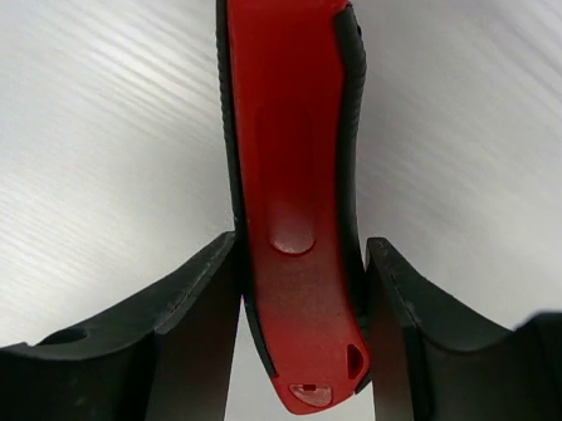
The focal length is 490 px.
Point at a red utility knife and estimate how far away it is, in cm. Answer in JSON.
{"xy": [288, 133], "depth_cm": 11.1}
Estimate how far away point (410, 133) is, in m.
0.16
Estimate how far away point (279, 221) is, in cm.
12.1
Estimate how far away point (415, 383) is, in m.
0.07
